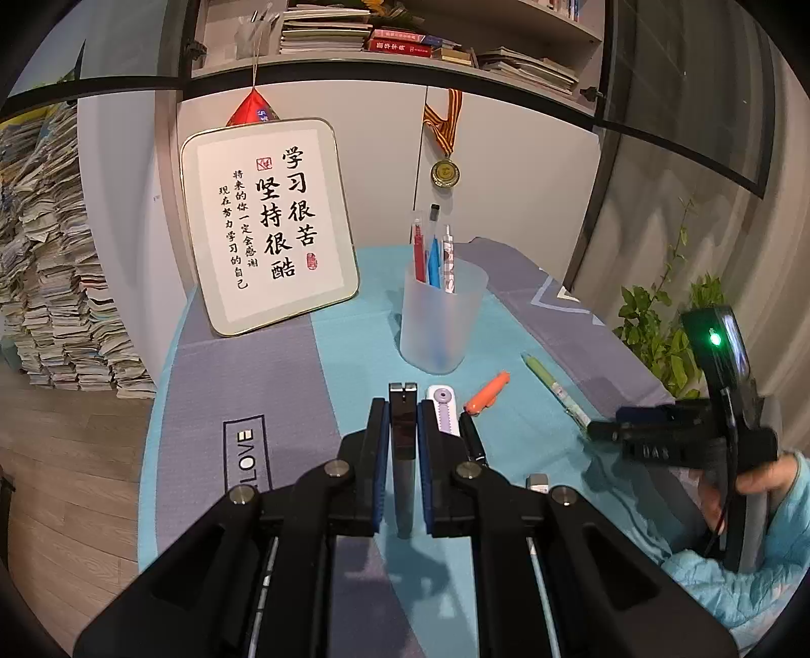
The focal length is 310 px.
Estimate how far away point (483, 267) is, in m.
0.505
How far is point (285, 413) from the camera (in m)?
0.248
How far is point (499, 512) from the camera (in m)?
0.063
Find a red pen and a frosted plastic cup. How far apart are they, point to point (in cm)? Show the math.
Red pen: pixel (417, 224), depth ≈ 27.0 cm
Frosted plastic cup: pixel (437, 318), depth ≈ 26.6 cm
Difference across the image ≈ 8.7 cm
Depth difference = 27.0 - 26.6 = 0.4 cm
Total distance = √(difference across the image² + depth difference²) = √(8.7² + 0.4²) = 8.7 cm
